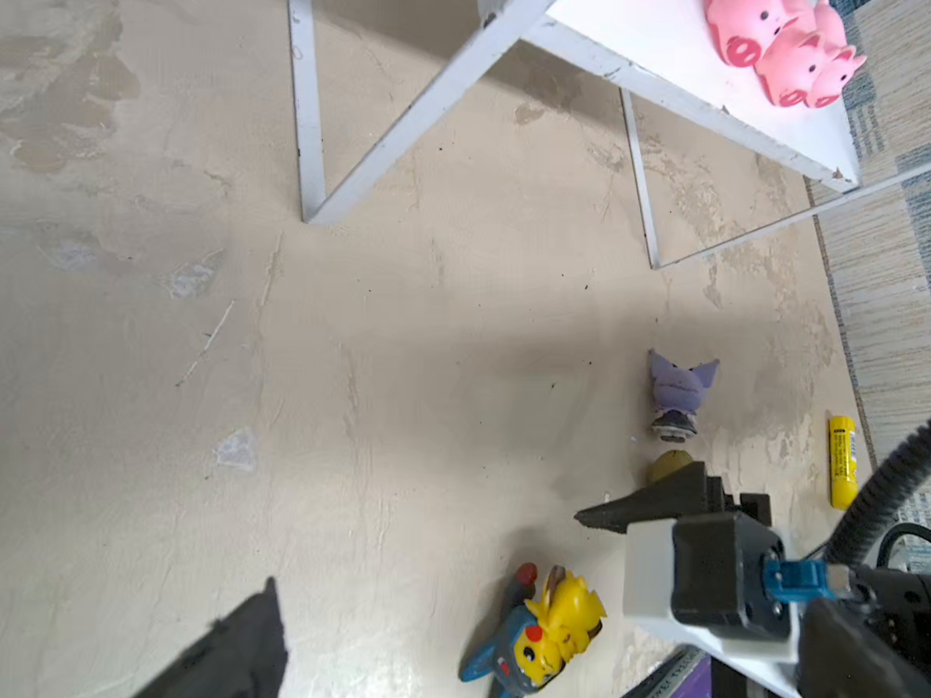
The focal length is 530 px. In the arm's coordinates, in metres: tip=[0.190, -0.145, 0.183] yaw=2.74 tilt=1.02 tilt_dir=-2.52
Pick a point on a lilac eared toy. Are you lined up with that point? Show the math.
Lilac eared toy: pixel (681, 387)
Where the gripper would land if lowered straight down: (265, 577)
Offset right in the picture ~ 0.254 m
Offset up in the picture ~ 0.110 m
Picture right, in the arm's axes = (cos(yaw), sin(yaw)) = (cos(2.74), sin(2.74)) = (-0.920, 0.391)
Picture up, in the arm's axes = (-sin(yaw), cos(yaw)) = (-0.391, -0.920)
Move = offset right * picture right + offset up * picture up = 0.254 * (-0.920, 0.391) + 0.110 * (-0.391, -0.920) = (-0.277, -0.002) m
New position = tip + move = (0.190, -0.145) + (-0.277, -0.002) = (-0.087, -0.147) m
Distance to move = sqrt((-0.277)**2 + (-0.002)**2) = 0.277 m
Lined up (within 0.02 m)? 0.277 >= 0.02, so no
